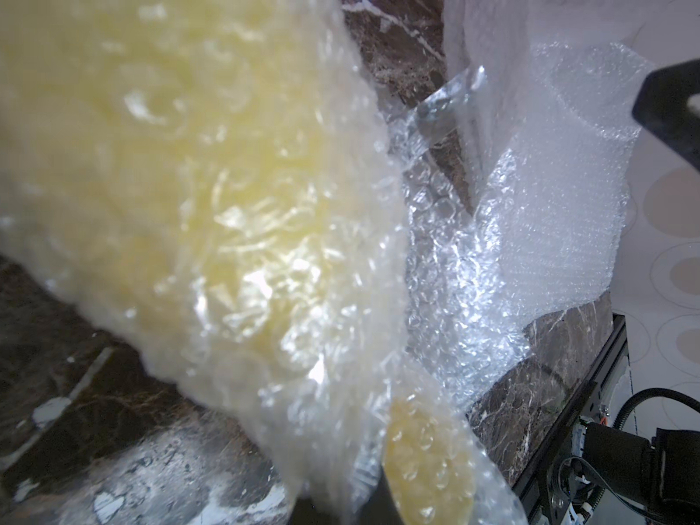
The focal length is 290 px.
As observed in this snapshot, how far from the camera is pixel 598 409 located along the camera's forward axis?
422 mm

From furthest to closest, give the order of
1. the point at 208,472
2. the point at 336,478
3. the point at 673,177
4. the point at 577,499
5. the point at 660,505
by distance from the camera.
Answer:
1. the point at 673,177
2. the point at 577,499
3. the point at 660,505
4. the point at 208,472
5. the point at 336,478

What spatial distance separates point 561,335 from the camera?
378mm

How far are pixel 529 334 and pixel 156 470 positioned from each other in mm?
338

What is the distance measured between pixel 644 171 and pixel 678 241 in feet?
0.392

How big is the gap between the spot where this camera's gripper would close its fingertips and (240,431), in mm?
66

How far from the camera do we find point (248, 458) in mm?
136

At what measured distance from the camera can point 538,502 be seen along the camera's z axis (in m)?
0.311

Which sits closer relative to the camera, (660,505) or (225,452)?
(225,452)

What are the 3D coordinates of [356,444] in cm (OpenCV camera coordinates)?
(0.1, 4.5, 7.8)

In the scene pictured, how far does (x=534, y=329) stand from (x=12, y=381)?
394 mm

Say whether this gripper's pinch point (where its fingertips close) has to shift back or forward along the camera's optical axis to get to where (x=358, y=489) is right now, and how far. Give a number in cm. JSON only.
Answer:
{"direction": "back", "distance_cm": 3.1}

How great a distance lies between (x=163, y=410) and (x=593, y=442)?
0.450 m

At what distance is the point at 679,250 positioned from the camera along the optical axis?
0.497m

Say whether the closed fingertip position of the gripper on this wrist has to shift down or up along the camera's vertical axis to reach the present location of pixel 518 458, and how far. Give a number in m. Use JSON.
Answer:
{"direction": "down", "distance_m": 0.132}

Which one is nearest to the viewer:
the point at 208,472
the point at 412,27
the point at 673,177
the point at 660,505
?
the point at 208,472

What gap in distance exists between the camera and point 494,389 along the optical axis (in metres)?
0.273

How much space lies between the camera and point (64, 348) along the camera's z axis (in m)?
0.099

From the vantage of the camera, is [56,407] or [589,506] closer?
[56,407]

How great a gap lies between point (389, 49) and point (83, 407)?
0.245m

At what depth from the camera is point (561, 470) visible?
13.11 inches

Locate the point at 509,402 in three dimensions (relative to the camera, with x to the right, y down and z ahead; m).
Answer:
(0.155, 0.128, 0.291)

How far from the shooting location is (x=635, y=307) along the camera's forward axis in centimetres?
55.4

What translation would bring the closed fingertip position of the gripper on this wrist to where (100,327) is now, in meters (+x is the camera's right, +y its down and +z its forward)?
(-0.087, -0.028, 0.008)

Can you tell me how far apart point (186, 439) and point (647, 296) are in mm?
729

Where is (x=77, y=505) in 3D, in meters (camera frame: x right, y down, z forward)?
(-0.096, 0.080, 0.100)

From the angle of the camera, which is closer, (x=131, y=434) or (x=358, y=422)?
(x=358, y=422)
